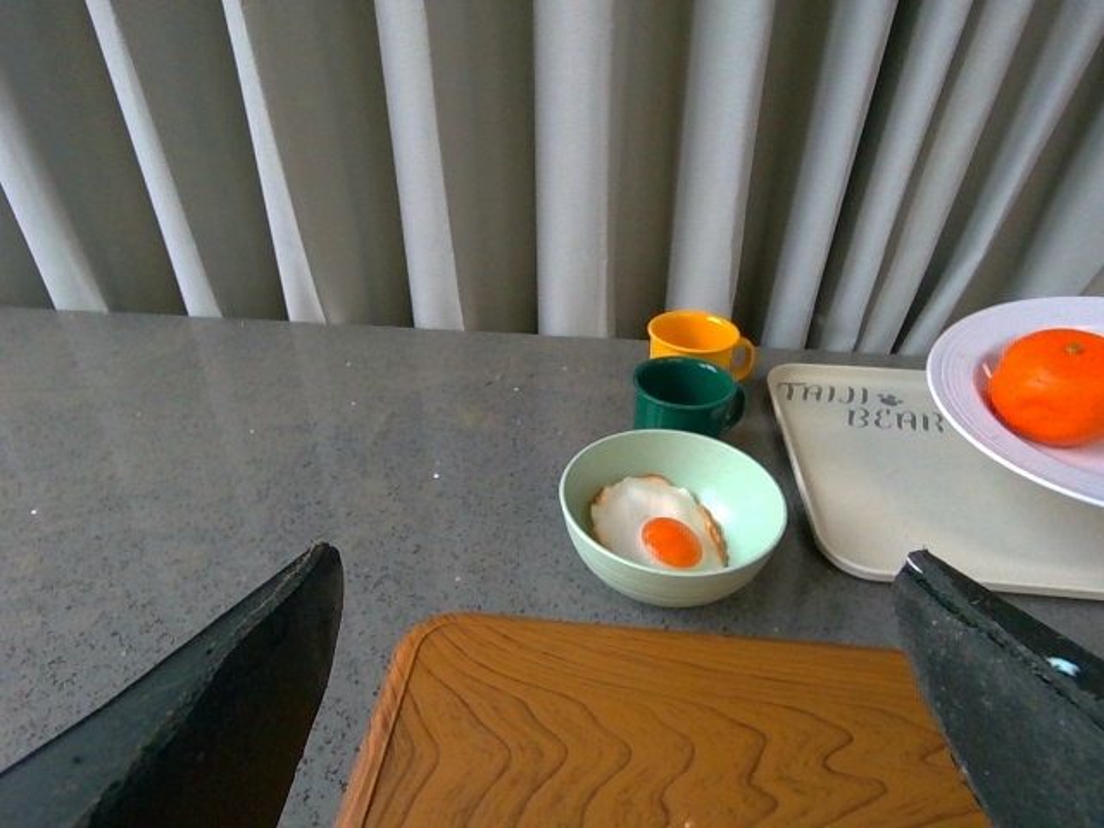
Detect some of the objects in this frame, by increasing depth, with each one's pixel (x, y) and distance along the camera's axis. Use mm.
1. brown wooden tray: [478, 720], 324 mm
2. orange fruit: [1047, 385], 409 mm
3. fried egg: [647, 520], 426 mm
4. light green bowl: [744, 497], 428 mm
5. white plate: [958, 361], 466 mm
6. cream rectangular tray: [882, 475], 511 mm
7. green mug: [687, 394], 525 mm
8. gray curtain: [835, 175], 585 mm
9. yellow mug: [715, 338], 603 mm

